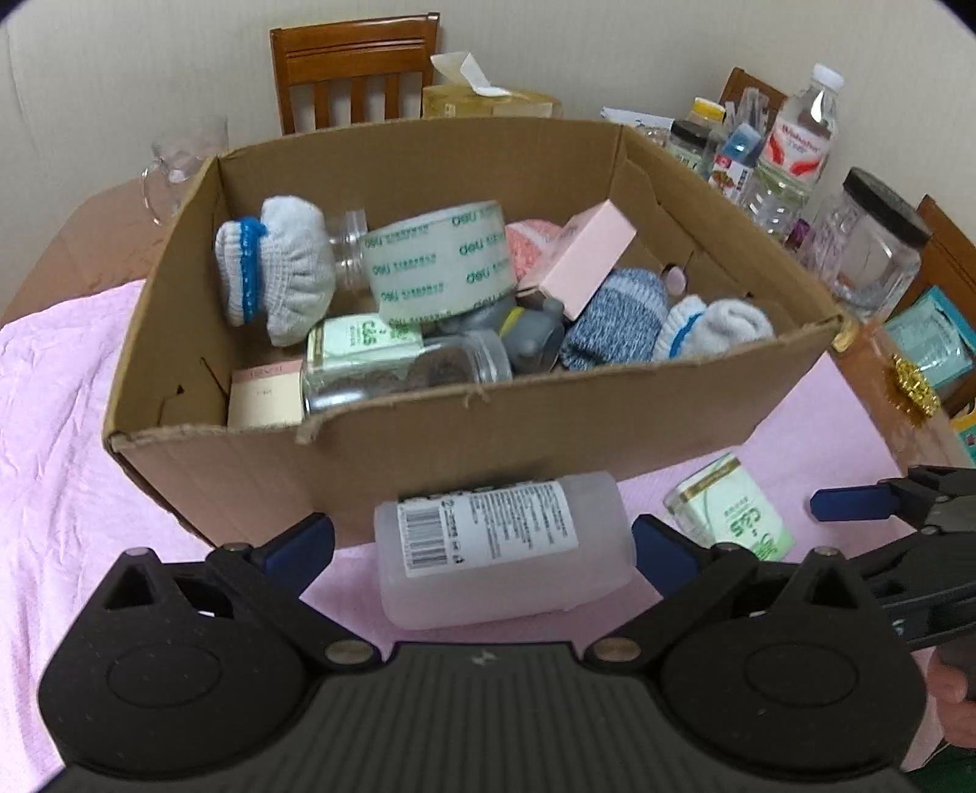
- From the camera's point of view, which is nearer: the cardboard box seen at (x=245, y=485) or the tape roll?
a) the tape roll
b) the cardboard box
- b)
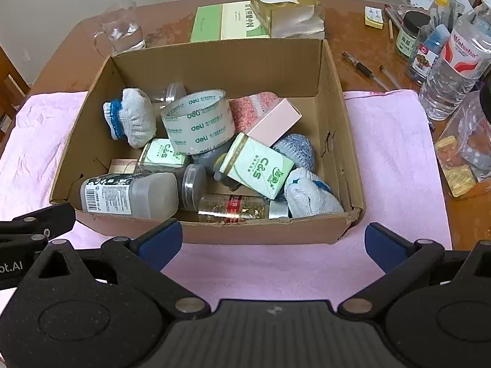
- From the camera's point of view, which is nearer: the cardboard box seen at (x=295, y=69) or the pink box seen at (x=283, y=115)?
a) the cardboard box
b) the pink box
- b)
